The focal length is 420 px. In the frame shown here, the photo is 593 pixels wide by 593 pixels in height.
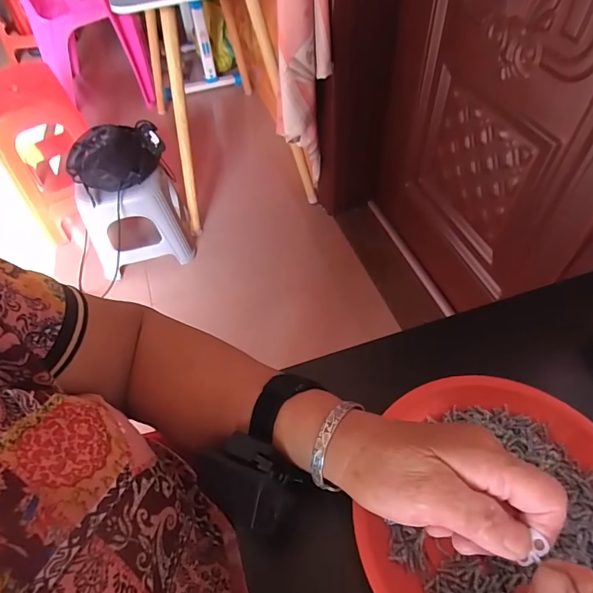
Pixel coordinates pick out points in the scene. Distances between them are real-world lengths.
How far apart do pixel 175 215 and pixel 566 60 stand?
3.657ft

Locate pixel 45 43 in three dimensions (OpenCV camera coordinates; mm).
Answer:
(-1087, -1095, 1807)

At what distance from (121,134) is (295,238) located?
66.2 centimetres

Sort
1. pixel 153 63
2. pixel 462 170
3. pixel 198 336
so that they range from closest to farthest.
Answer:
pixel 198 336 → pixel 462 170 → pixel 153 63

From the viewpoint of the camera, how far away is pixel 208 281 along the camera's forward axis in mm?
1527

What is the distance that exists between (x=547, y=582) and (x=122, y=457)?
0.233 meters

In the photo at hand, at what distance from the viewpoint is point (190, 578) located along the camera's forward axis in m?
0.283

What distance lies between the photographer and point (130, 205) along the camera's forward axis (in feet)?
4.081

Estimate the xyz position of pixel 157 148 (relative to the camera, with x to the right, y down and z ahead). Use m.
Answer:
(-0.421, -0.447, 1.263)

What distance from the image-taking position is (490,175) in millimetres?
943

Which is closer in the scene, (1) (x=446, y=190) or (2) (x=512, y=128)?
(2) (x=512, y=128)

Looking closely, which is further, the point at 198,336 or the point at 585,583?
the point at 198,336

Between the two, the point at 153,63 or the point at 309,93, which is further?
the point at 153,63

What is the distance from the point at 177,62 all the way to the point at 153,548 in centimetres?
124.5

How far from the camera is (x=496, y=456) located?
0.213 meters

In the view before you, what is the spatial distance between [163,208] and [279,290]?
0.484 meters

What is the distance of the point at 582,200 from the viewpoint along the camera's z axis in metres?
0.747

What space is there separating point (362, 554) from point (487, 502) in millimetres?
108

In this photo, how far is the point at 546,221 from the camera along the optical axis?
2.773 ft

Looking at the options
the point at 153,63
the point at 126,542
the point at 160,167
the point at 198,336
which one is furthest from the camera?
the point at 153,63

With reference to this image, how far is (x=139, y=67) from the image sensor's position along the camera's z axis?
6.128 feet

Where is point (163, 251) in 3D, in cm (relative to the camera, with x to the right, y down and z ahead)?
(-44.2, -15.0, 138.7)

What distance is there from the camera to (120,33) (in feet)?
5.690
